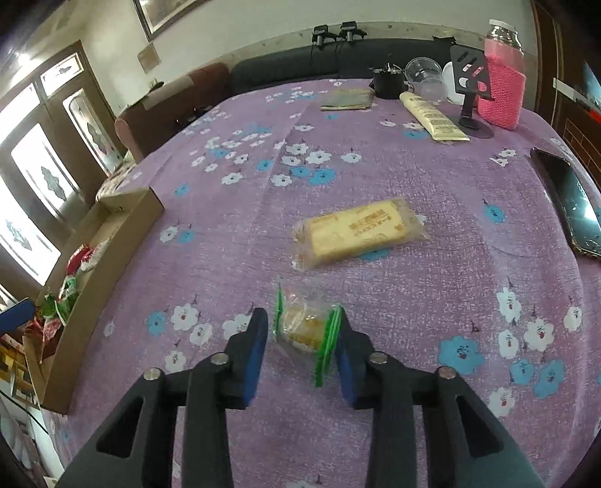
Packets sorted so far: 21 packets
How far does the point at (x=283, y=193) lie from the point of view of this shot? Roughly 204 mm.
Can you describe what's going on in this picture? A black gripper holds a small clear packet with green edges over a table covered in a flowered cloth, with a yellow wrapped bar, a phone, a cardboard box and other items around it.
What's the distance between the point at (x=311, y=430) and the purple flowered tablecloth at (x=432, y=300)? Close to 97 mm.
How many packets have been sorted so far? 21 packets
Estimate how far from the lens the purple flowered tablecloth at (x=432, y=300) is. 116 mm or so.
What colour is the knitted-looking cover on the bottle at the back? Pink
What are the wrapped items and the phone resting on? A table with a floral purple cloth
Give me the direct distance from the longer wrapped yellow cake bar at (x=357, y=233) to the cream tube at (x=432, y=118). About 213 mm apart.
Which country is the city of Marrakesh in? Marrakesh is in Morocco.
